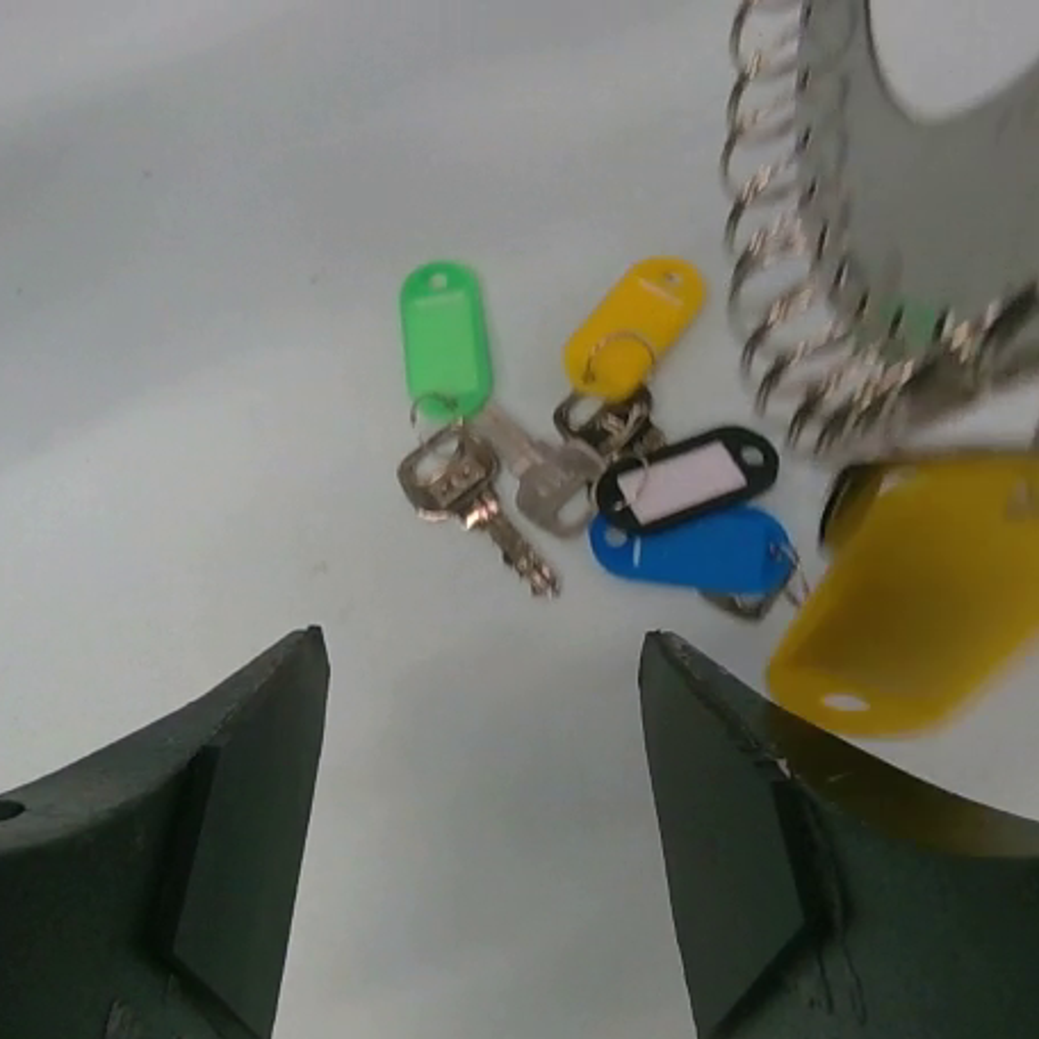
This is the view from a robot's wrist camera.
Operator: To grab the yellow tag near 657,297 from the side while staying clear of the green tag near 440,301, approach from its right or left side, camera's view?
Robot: Right
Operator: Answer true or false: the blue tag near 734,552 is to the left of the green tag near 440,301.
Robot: False
